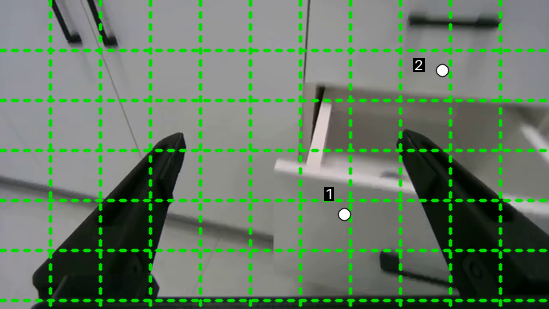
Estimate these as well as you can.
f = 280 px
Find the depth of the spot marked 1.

It's roughly 315 millimeters from the lens.

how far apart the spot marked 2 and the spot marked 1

roughly 261 millimeters

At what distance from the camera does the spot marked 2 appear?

Approximately 395 millimeters.

